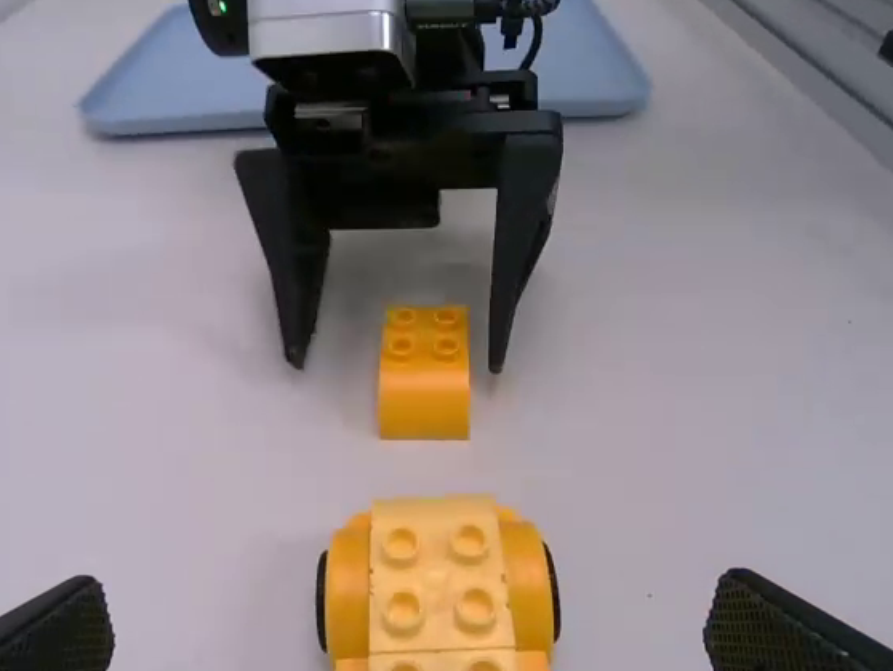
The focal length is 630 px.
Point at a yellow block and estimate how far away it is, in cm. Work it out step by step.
Position in the image: (423, 359)
Opposite edges: (380, 372), (468, 372)
Size in the image = 468 - 380 = 88 px
Real size ≈ 3.0 cm
Depth = focal length · real size / size in the image = 630 · 3.0 / 88 = 21.5 cm
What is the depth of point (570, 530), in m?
0.20
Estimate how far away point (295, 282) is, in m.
0.23
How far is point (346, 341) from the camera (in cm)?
26.2
